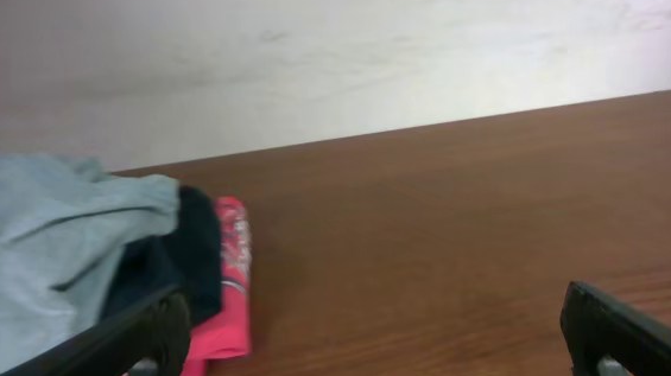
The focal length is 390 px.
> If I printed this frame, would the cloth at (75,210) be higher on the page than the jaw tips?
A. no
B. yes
B
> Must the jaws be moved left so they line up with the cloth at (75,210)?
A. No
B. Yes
B
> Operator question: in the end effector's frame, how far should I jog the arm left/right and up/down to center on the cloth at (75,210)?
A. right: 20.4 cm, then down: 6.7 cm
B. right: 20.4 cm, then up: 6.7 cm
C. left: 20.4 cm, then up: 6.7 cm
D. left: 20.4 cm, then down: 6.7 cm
D
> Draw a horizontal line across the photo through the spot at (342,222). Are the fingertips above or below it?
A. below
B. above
A
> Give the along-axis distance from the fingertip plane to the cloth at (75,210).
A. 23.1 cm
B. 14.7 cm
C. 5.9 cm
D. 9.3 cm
B
